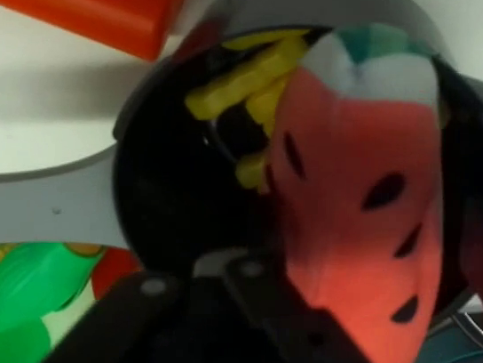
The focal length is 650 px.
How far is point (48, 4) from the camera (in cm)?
22.7
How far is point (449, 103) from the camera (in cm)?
17.6
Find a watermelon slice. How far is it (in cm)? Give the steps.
Position in the image: (358, 182)
Opposite edges: (275, 202), (441, 198)
Size in pixels = √((441 − 275)² + (202 − 198)²) = 166 px
Real size ≈ 4.0 cm
Distance = focal length × real size / size in pixels = 650 × 4.0 / 166 = 15.7 cm
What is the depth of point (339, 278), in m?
0.154
